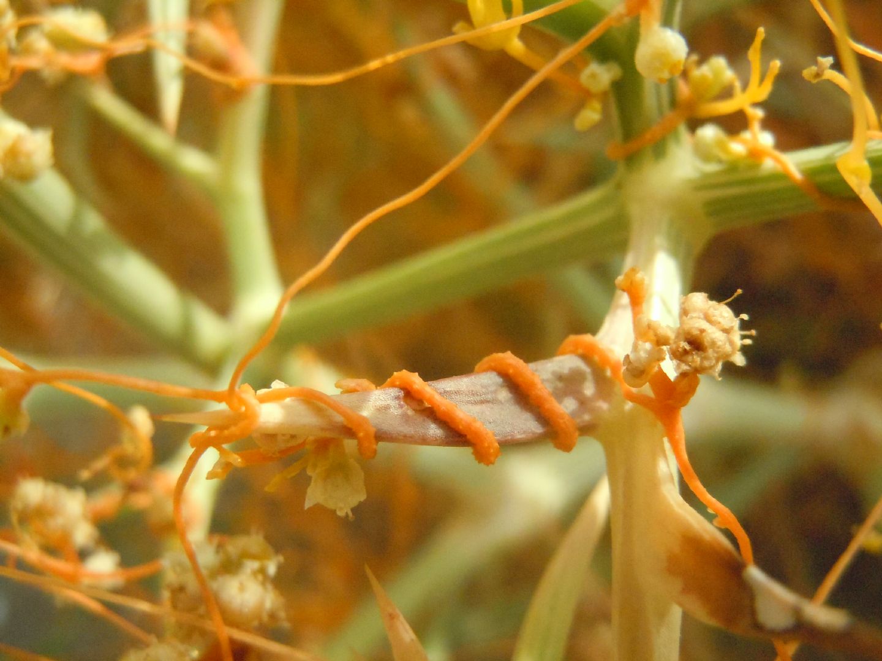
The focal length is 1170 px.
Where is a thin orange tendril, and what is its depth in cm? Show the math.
Location: (661, 407)
Edge pixels: (618, 283), (751, 563)
Apparent span = √((751 − 618)² + (563 − 283)²) = 310 px
Real span ≈ 1.5 cm
Distance from the camera = focal length × real span ÷ apparent span = 1170 × 1.5 ÷ 310 = 5.7 cm
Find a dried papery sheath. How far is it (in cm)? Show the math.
Location: (422, 422)
Edge pixels: (164, 418), (615, 390)
Apparent span = √((615 − 164)² + (418 − 390)²) = 452 px
Real span ≈ 2.1 cm
Distance from the camera = focal length × real span ÷ apparent span = 1170 × 2.1 ÷ 452 = 5.4 cm
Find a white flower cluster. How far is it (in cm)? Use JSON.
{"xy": [687, 341], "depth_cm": 5.2}
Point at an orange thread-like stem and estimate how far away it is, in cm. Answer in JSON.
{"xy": [535, 395], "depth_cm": 5.5}
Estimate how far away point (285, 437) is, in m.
0.052
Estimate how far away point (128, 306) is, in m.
0.083
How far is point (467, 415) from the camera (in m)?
0.054
